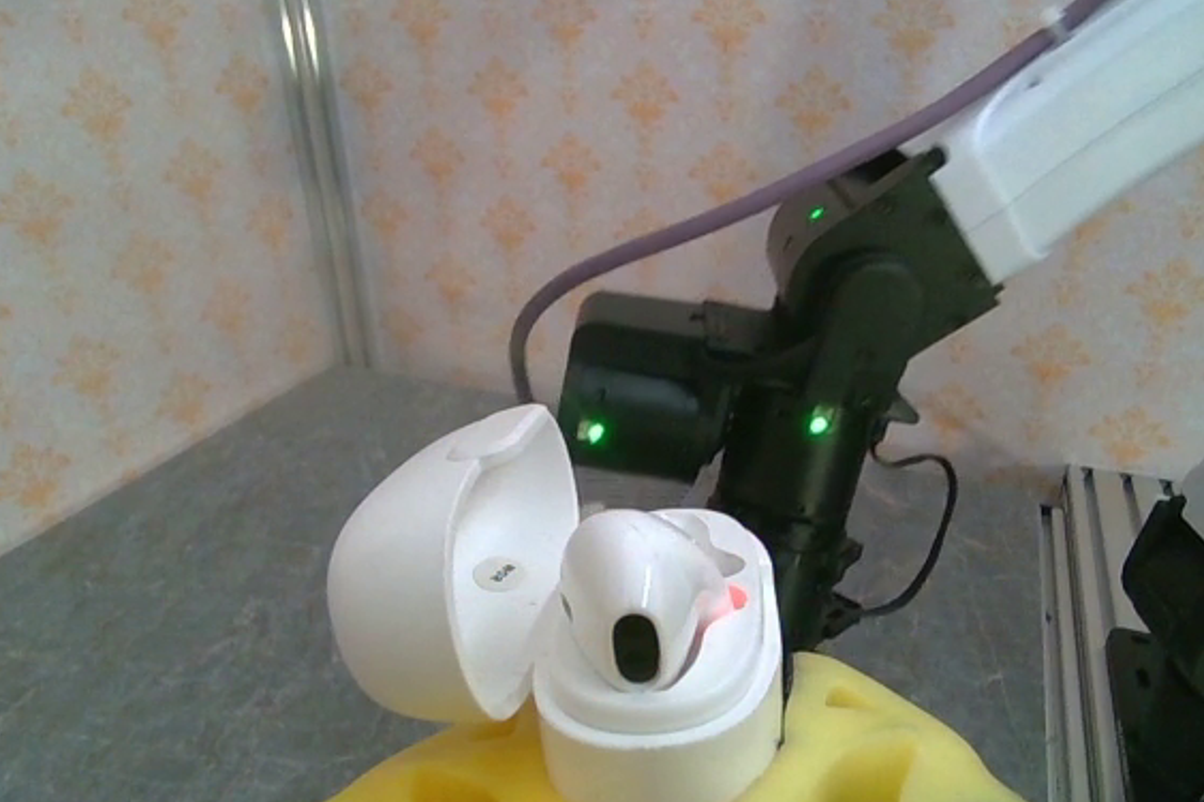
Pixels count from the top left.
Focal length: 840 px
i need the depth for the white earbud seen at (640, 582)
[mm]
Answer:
65
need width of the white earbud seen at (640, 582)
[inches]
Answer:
0.5
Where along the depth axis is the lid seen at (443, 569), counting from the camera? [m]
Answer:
0.064
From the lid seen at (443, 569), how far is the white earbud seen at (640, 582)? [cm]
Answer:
1.5
